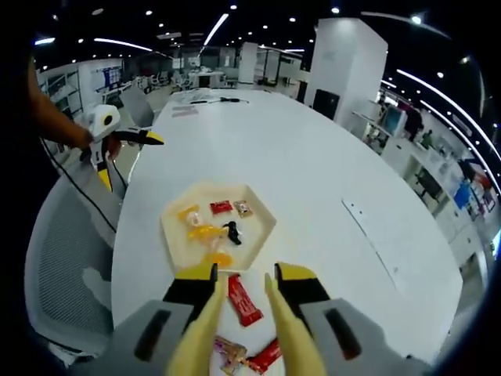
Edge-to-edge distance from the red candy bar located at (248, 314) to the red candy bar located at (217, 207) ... 13 centimetres
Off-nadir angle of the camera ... 48 deg
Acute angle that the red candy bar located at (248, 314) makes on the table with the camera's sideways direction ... 60 deg
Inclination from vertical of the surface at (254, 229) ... 87 deg
